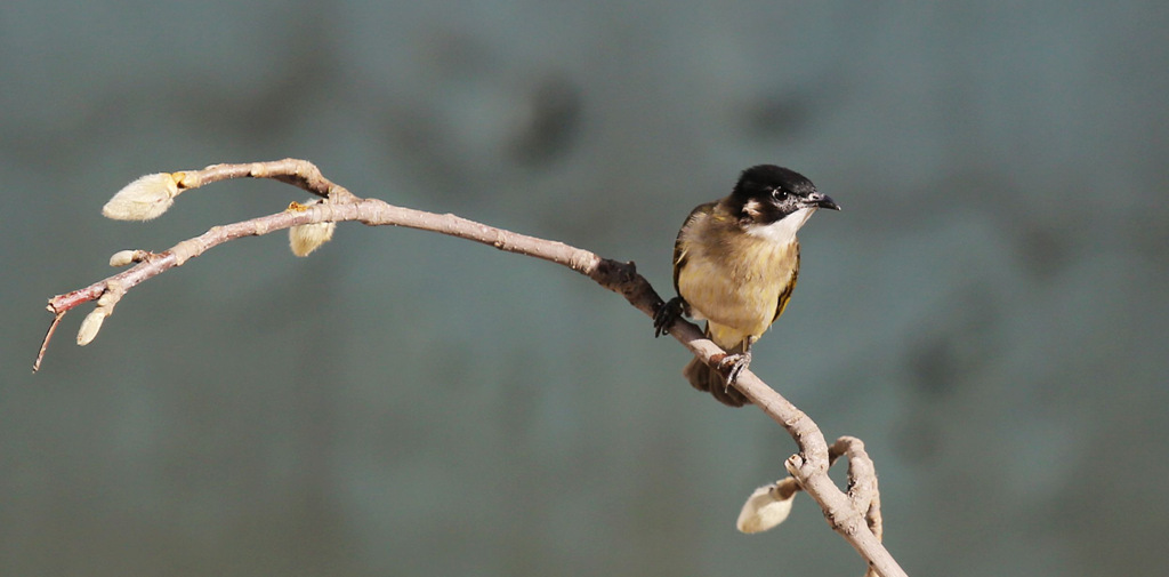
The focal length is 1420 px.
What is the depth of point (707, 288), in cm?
88.7
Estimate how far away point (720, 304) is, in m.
0.891
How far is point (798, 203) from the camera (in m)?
0.853
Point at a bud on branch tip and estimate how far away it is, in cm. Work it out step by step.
Position in the image: (144, 198)
Edge pixels: (103, 214), (183, 176)
Apparent size = √((183 - 103)² + (214 - 176)²) = 89 px
Real size ≈ 4.0 cm
Depth = focal length × real size / apparent size = 1420 × 4.0 / 89 = 63.8 cm
